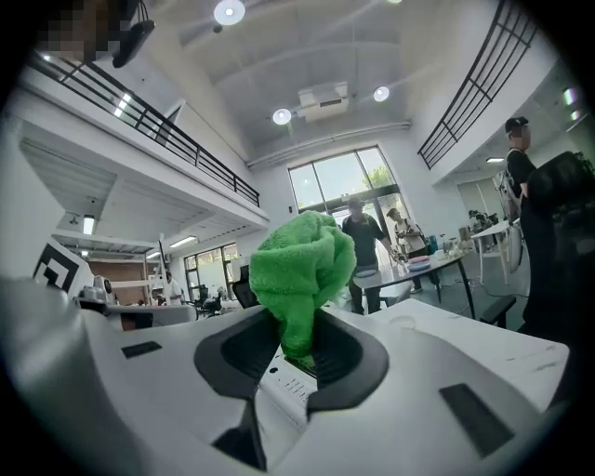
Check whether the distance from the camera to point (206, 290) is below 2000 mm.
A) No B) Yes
A)
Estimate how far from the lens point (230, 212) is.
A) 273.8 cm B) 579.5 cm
A)
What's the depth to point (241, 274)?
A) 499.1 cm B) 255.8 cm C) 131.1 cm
C)
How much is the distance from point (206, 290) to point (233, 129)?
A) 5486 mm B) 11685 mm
A)
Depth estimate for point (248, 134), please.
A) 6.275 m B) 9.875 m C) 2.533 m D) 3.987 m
D)
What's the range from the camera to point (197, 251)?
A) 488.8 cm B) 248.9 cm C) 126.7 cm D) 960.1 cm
A)
